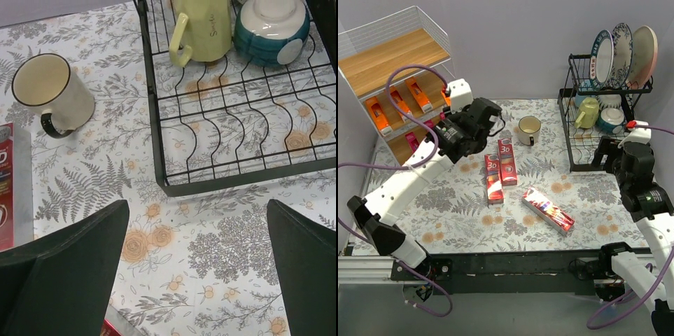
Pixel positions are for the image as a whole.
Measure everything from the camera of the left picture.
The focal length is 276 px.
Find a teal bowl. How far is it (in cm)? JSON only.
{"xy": [272, 29], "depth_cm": 38.0}
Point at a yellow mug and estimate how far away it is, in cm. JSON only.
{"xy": [199, 31], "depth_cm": 38.5}
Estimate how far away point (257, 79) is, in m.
0.437
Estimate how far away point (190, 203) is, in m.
0.398
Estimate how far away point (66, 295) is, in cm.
8.1
